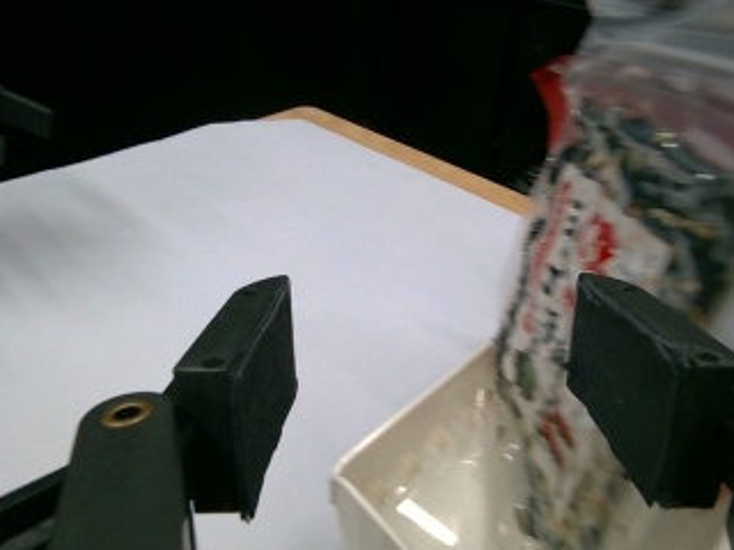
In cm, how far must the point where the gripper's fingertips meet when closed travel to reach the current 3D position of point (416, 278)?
33.9

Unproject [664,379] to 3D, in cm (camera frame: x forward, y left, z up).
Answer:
(6.9, -4.3, -1.5)

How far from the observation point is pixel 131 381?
35.4 cm

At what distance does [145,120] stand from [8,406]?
1148 millimetres

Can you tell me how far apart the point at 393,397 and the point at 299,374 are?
2.74 inches

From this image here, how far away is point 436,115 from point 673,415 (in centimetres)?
180.7

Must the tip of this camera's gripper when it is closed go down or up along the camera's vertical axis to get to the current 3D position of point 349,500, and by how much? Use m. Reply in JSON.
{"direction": "down", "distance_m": 0.101}

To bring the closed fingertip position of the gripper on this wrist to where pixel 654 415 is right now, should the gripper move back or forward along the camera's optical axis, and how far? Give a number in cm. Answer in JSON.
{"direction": "back", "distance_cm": 4.1}

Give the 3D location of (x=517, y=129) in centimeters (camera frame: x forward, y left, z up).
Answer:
(173.8, -53.2, 51.6)

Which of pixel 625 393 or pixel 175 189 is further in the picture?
pixel 175 189

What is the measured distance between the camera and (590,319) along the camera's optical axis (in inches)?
3.61

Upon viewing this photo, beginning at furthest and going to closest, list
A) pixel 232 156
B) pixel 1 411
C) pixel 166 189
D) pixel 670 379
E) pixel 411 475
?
pixel 232 156 > pixel 166 189 > pixel 1 411 > pixel 411 475 > pixel 670 379

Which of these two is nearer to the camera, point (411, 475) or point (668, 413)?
point (668, 413)

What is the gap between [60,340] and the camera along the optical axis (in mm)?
385

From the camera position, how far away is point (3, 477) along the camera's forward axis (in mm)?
300

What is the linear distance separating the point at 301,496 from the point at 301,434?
0.136 feet

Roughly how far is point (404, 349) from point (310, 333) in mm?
75

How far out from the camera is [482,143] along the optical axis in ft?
5.715

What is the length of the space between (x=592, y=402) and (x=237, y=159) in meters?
0.599

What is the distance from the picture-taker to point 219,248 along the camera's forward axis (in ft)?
1.575

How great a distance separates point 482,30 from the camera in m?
1.525

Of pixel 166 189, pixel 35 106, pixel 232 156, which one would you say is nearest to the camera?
pixel 35 106

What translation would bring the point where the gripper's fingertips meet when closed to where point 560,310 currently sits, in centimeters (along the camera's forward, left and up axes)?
(10.6, -7.2, -0.9)

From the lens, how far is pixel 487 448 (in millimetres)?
305

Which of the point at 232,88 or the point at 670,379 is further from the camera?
the point at 232,88

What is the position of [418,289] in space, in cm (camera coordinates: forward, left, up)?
(43.6, -4.6, -1.3)

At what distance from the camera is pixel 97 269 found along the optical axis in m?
0.452
